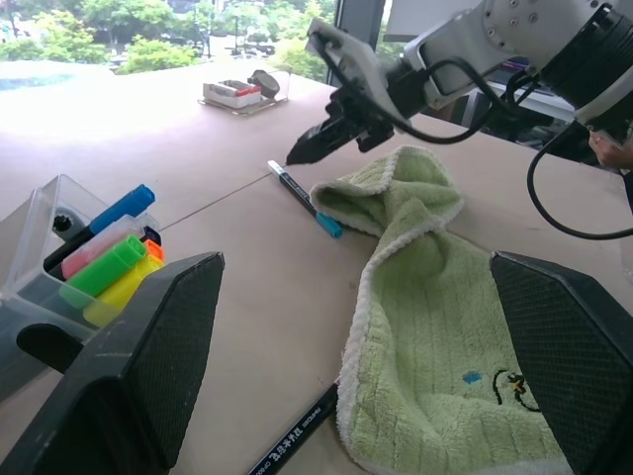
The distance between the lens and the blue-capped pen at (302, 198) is 38.7 cm.
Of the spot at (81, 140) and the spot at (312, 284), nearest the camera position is the spot at (312, 284).
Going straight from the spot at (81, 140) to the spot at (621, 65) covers 51.0 cm.
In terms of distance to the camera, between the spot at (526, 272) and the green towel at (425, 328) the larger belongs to the green towel at (425, 328).
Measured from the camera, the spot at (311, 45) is 30.9 cm away.
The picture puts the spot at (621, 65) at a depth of 25.4 cm.
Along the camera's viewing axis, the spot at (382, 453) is 18.2 cm out.
